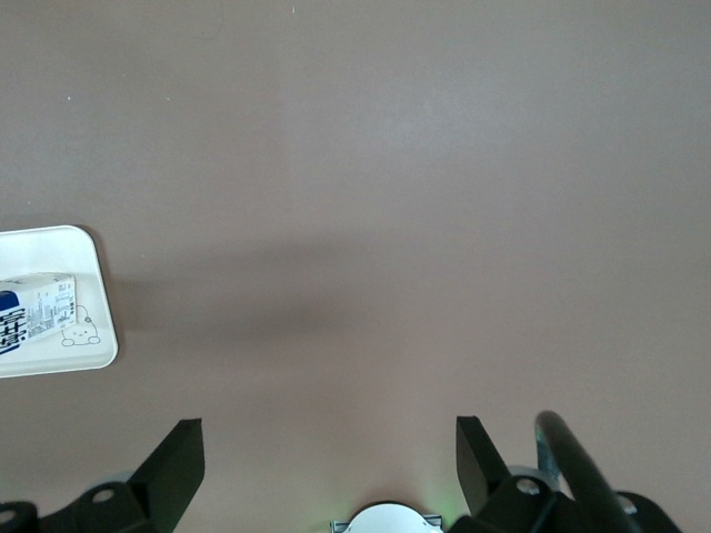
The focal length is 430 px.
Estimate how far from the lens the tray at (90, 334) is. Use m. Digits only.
0.64
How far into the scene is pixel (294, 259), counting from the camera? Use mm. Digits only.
618
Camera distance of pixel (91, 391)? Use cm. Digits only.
66
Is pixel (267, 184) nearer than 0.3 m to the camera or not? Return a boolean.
False
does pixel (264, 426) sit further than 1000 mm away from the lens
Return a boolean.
False
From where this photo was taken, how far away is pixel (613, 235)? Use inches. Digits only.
24
